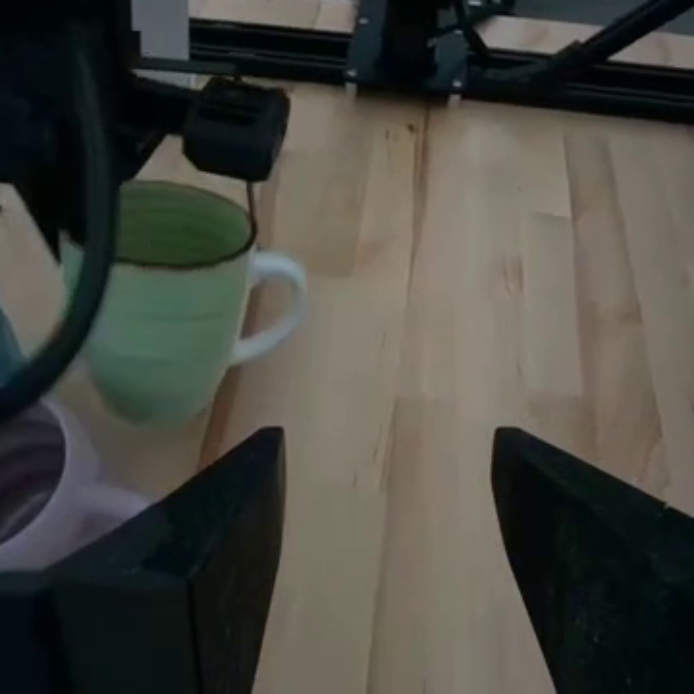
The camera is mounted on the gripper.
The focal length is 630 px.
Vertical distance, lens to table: 15.0 inches
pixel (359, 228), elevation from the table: 0.0 inches
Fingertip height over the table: 11.0 inches
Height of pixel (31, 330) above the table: 1.8 inches
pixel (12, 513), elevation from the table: 3.4 inches
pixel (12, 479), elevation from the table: 4.3 inches
